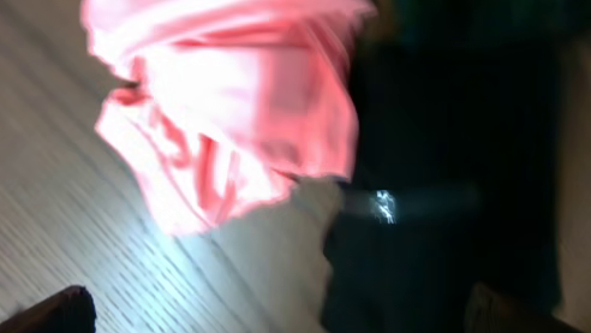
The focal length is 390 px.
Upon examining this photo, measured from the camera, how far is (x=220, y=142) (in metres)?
0.207

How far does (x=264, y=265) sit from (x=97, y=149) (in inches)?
5.19

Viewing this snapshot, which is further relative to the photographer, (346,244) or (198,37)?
(346,244)

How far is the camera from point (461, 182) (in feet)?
0.693

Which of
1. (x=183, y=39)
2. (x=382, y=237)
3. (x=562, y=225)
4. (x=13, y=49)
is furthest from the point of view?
(x=562, y=225)

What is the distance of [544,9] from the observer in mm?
204

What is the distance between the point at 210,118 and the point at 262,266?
0.112m

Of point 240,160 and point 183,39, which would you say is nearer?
point 183,39

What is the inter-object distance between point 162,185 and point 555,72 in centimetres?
22.6

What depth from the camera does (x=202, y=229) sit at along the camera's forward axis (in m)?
0.220

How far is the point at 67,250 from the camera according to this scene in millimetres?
251

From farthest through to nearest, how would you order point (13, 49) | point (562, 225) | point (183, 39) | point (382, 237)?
point (562, 225)
point (13, 49)
point (382, 237)
point (183, 39)

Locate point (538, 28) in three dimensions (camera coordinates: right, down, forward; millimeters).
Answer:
(127, -72, 210)

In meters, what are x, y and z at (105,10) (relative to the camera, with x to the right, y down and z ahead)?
(-0.098, -0.080, 0.194)

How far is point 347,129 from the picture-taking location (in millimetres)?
203

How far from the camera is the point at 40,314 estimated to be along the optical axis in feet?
0.239

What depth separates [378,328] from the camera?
0.719 feet

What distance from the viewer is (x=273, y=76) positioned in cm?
19.5

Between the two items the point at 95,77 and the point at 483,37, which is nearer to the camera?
the point at 483,37

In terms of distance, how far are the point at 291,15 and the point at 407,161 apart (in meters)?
0.096

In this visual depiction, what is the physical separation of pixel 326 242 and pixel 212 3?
0.148 m

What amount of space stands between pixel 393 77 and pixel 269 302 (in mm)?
164

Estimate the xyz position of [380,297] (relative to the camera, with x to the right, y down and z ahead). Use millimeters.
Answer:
(46, 71, 214)
